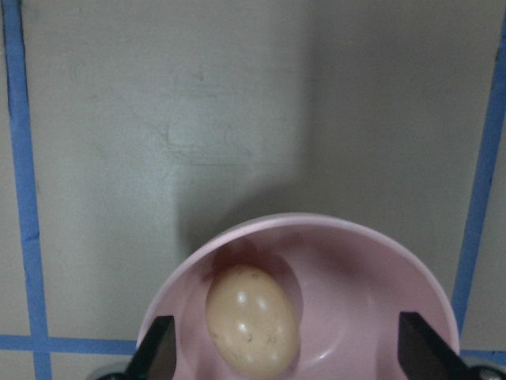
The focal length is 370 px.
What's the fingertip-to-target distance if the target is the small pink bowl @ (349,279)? 4.9 cm
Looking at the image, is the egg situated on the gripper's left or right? left
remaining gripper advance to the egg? 0.8 cm
